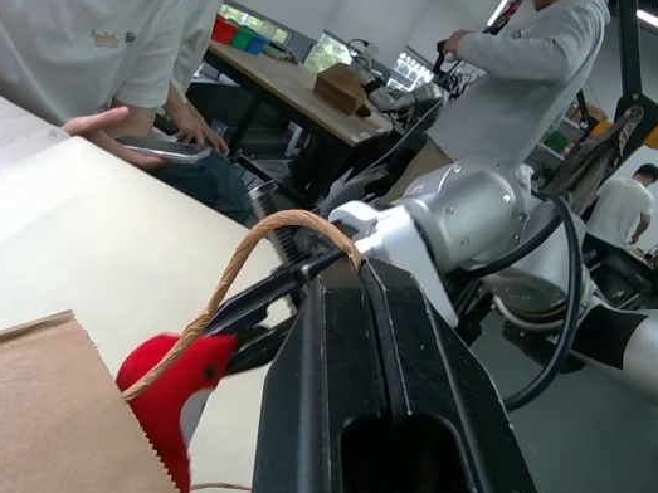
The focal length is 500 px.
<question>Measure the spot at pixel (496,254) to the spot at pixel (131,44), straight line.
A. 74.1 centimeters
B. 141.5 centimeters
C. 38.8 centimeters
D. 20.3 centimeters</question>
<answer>A.</answer>
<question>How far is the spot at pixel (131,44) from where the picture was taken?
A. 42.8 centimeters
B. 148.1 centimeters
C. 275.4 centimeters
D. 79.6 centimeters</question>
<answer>D.</answer>
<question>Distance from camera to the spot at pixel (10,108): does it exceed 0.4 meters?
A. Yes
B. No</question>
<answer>A.</answer>
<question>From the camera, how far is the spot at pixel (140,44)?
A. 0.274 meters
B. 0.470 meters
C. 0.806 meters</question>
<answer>C.</answer>
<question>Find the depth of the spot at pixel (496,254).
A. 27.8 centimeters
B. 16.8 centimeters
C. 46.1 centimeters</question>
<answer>A.</answer>
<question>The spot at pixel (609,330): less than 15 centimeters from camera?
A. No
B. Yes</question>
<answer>A.</answer>
